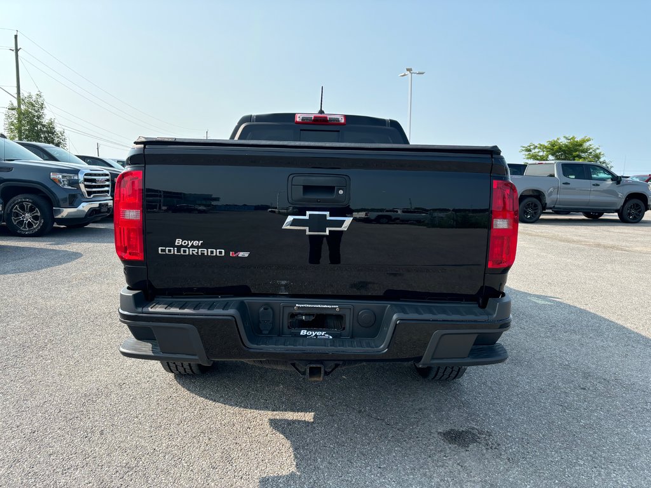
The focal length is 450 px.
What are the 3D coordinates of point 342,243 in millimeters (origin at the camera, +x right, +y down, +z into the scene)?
(95, -2, 2447)

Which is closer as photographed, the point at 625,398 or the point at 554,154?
the point at 625,398

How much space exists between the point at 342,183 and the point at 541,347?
2835mm

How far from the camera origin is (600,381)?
3463 millimetres

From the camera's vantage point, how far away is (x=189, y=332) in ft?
7.85

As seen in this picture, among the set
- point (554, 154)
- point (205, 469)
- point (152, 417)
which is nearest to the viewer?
point (205, 469)

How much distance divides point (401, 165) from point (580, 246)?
972 cm

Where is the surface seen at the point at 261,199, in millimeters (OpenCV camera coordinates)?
(-344, -241, 2422)

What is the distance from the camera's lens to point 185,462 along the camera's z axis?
237 centimetres

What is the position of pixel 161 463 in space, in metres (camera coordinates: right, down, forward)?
(-0.86, 1.15, 2.35)

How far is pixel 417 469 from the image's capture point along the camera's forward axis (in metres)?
2.36

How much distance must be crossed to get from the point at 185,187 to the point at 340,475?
1702mm

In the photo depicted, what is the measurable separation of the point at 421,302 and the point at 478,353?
0.45 meters

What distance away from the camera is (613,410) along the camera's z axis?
3018mm

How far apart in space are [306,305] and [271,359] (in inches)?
13.8

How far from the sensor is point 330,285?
2506 mm

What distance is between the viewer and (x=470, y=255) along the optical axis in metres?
2.47

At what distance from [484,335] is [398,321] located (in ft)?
1.70

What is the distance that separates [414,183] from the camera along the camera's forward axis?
8.00 feet

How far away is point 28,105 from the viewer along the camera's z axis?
2992 cm

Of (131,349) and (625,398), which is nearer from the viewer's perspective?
(131,349)

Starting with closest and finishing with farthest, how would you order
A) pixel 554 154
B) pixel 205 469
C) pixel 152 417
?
pixel 205 469
pixel 152 417
pixel 554 154
